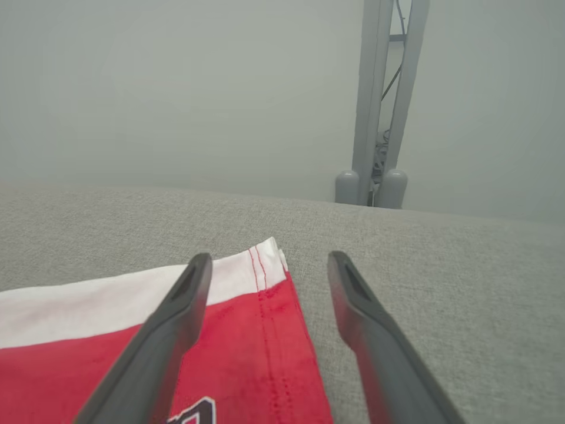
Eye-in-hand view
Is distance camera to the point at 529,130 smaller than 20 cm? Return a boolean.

false

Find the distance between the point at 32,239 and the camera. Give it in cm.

24.0 cm

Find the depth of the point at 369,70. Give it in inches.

15.6 in

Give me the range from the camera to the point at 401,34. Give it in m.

0.373 m

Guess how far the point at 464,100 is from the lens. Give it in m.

0.412 m

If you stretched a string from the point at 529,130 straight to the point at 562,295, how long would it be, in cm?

34.4 cm

